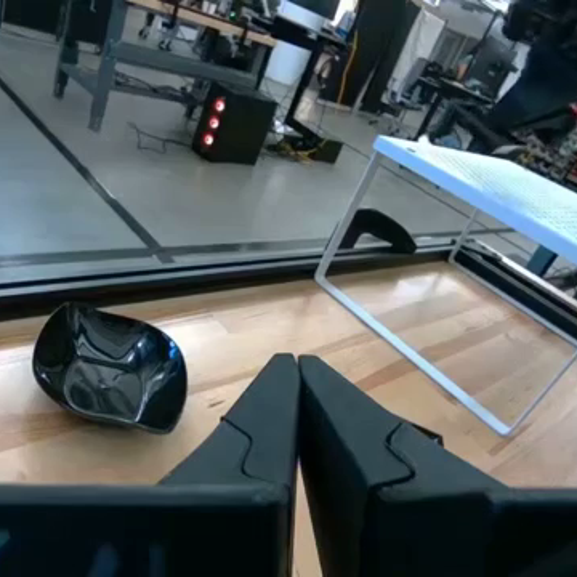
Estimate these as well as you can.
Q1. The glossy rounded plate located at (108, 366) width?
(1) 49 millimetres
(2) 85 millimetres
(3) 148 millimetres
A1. (2) 85 millimetres

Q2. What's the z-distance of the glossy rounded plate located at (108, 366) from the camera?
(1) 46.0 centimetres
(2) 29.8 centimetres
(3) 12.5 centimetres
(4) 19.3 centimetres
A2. (2) 29.8 centimetres

